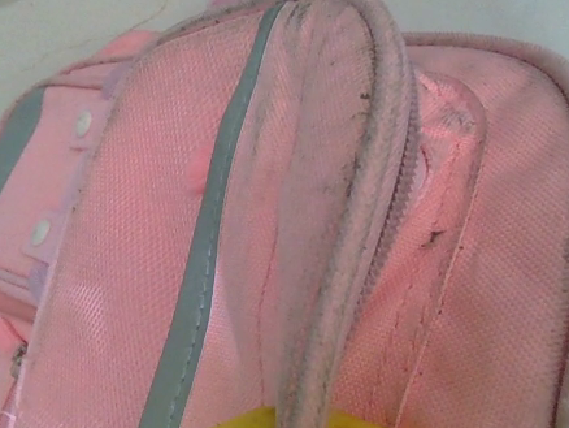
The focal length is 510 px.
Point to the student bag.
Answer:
(196, 236)

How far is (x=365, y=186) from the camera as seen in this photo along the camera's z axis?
82mm

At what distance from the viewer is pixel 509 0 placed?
46.7 cm

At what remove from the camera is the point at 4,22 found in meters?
0.421

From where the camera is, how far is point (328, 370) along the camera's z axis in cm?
7.3

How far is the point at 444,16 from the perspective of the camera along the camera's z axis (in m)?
0.454

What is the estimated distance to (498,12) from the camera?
46.0cm

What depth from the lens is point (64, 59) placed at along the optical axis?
409 millimetres
